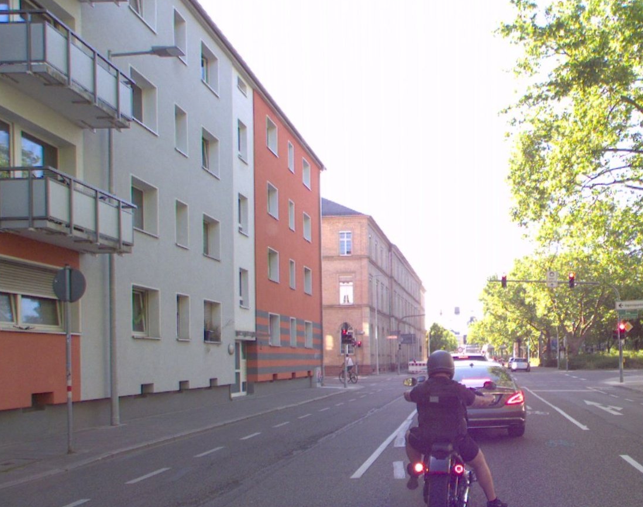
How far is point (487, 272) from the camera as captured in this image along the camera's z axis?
240 feet

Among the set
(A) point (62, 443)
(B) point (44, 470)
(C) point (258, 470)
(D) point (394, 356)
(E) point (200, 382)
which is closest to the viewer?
(C) point (258, 470)

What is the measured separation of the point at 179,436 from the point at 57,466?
3.28 metres

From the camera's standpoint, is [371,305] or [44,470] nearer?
[44,470]

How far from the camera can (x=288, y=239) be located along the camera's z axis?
28.0 m

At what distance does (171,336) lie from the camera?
57.2ft

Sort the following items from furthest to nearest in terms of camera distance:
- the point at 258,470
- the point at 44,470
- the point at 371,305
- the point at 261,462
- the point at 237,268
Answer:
the point at 371,305 → the point at 237,268 → the point at 44,470 → the point at 261,462 → the point at 258,470

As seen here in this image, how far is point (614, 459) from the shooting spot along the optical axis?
7.01m

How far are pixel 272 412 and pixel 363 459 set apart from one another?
9.70 meters

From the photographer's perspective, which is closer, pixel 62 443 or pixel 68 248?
pixel 62 443

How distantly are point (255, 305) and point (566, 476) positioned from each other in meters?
18.3

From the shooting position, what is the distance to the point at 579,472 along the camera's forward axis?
6.35 meters

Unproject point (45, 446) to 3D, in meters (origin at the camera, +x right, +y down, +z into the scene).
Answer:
(-4.83, 3.54, 11.44)

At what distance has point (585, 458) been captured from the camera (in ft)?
23.7

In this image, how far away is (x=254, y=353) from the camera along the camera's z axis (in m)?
23.4

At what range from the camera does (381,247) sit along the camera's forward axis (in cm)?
5681

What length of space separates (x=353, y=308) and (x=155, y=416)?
33.9 m

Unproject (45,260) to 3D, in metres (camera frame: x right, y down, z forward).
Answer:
(-5.24, 0.27, 13.24)

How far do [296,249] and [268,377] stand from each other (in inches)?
281

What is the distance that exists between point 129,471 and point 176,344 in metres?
8.87

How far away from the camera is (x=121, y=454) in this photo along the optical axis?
35.5ft

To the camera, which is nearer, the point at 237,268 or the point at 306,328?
the point at 237,268

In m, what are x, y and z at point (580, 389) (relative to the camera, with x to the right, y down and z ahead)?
(11.12, 5.65, 22.26)
